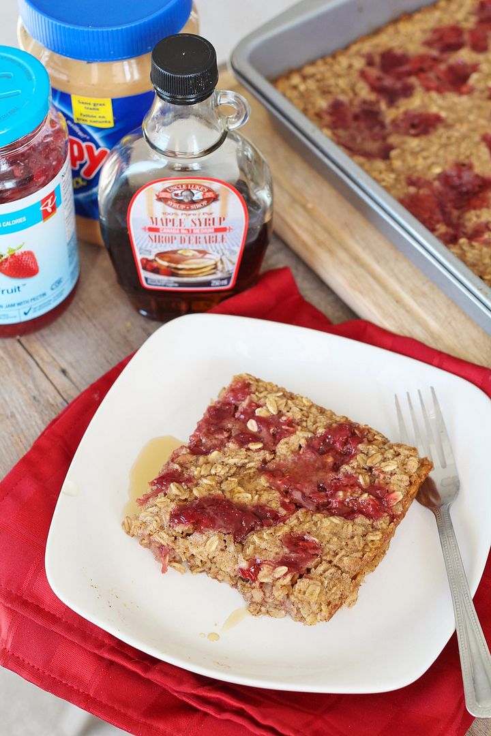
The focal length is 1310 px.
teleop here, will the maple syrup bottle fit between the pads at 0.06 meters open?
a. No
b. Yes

a. No

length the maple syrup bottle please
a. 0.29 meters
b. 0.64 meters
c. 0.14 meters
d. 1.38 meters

c. 0.14 meters

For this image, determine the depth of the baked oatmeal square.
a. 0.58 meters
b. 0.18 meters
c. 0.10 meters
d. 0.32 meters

a. 0.58 meters

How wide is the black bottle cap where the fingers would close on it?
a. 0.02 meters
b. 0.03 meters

b. 0.03 meters

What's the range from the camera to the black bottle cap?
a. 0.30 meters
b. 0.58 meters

b. 0.58 meters

